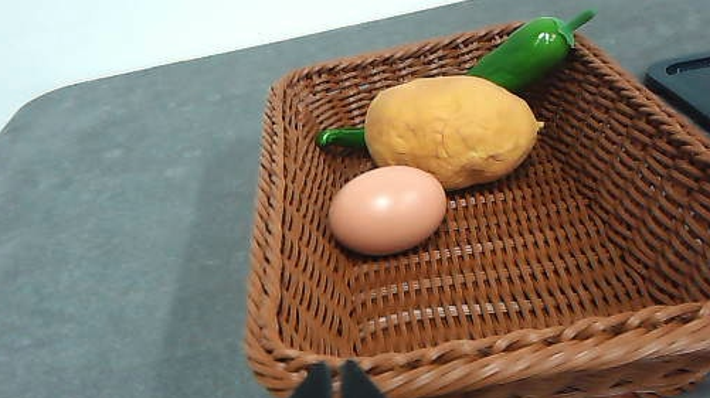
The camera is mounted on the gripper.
Tell me the distance between the green pepper seen at x=525, y=53 and the wicker basket seen at x=284, y=213. 0.19 m.
Order the wicker basket and the orange round fruit by distance to the camera: which is closest? The wicker basket.
real length of the egg? 0.06 m.
the egg how wide 0.04 m.
